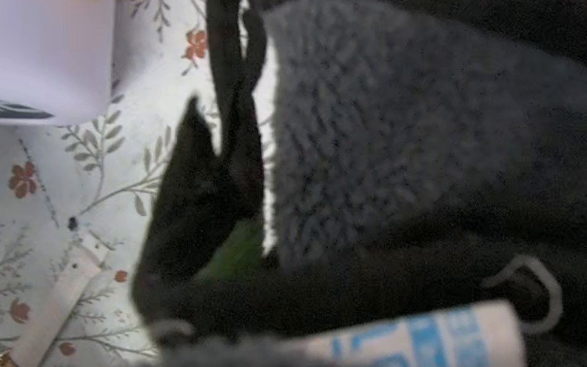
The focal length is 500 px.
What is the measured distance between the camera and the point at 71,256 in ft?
0.85

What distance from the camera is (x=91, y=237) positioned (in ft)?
0.84

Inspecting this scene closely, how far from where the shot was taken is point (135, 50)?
257 mm

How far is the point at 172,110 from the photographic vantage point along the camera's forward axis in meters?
0.25

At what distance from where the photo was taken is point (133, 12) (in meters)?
0.26

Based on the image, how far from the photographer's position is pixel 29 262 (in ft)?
0.87
